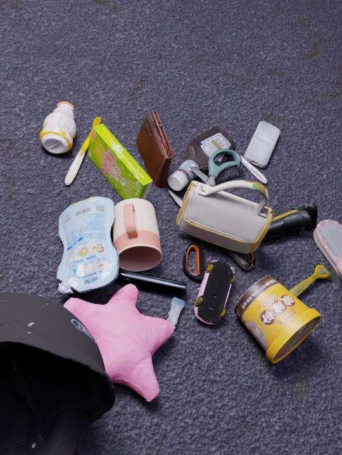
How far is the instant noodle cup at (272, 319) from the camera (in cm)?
101.8
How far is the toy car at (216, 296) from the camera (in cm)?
104.3
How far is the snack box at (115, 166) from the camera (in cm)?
110.4
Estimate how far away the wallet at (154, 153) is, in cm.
115.1
